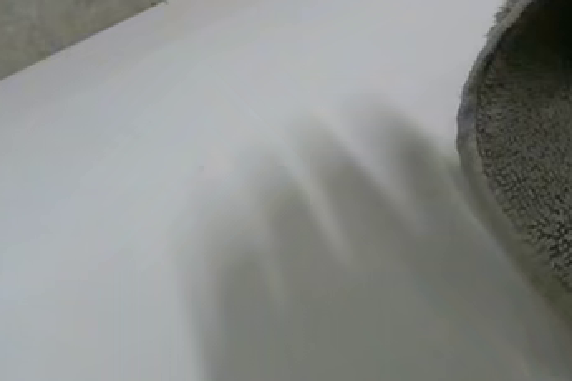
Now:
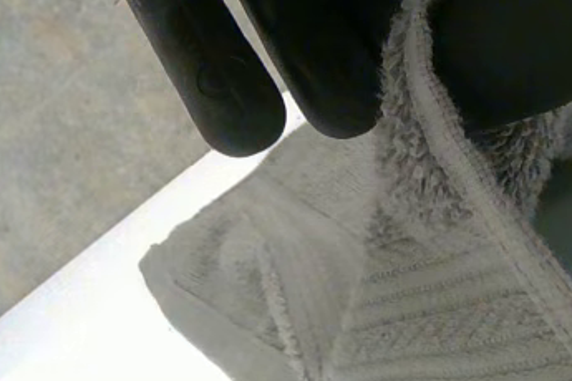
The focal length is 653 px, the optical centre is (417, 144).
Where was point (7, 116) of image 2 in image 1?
out of view
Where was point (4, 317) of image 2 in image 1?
out of view
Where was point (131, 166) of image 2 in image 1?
[21, 27]
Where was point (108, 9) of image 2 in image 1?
out of view
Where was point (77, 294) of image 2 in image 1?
out of view
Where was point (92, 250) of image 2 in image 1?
out of view
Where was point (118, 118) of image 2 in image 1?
out of view
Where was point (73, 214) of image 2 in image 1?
out of view
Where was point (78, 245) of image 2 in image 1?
out of view
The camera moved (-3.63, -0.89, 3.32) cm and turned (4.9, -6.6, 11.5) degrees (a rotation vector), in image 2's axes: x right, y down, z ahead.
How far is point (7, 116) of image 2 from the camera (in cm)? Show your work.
In image 1: out of view, so can't triangulate
Depth by eye ≈ 53.6 cm
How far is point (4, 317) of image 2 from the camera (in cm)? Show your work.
In image 1: out of view, so can't triangulate
Depth by eye ≈ 55.4 cm
